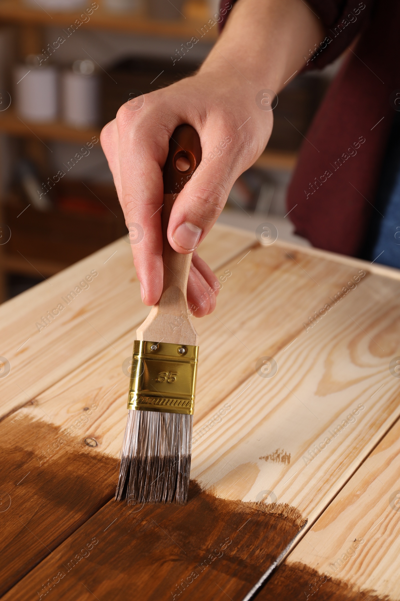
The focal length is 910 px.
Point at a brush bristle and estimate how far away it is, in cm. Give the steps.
Position in the image: (156, 458)
Endpoints: (147, 502), (163, 413)
Size in pixels = sqrt((163 - 147)**2 + (502 - 413)**2) = 90 px
True size ~ 4.6 cm
Depth = focal length * true size / size in pixels = 910 * 4.6 / 90 = 46.5 cm
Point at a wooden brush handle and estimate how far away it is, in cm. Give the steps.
Position in the image: (174, 262)
Endpoints: (167, 341), (183, 125)
Size in pixels = sqrt((183 - 167)**2 + (341 - 125)**2) = 217 px
True size ~ 11.5 cm
Depth = focal length * true size / size in pixels = 910 * 11.5 / 217 = 48.2 cm
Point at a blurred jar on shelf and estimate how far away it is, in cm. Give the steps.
Position in the image: (80, 95)
Endpoints: (80, 128), (81, 60)
Size in pixels = sqrt((81 - 80)**2 + (128 - 60)**2) = 68 px
True size ~ 9.2 cm
Depth = focal length * true size / size in pixels = 910 * 9.2 / 68 = 123.1 cm
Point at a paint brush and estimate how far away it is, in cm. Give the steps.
Position in the image: (163, 365)
Endpoints: (151, 500), (184, 125)
Size in pixels = sqrt((184 - 151)**2 + (500 - 125)**2) = 376 px
True size ~ 19.4 cm
Depth = focal length * true size / size in pixels = 910 * 19.4 / 376 = 47.0 cm
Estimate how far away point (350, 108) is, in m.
0.710
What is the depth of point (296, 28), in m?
0.619
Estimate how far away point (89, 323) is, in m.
0.586
